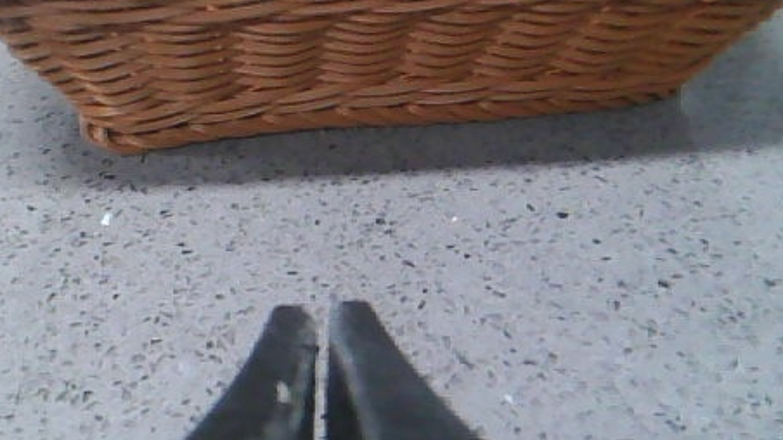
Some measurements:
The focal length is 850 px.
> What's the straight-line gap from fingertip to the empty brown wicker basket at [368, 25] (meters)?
0.11 metres
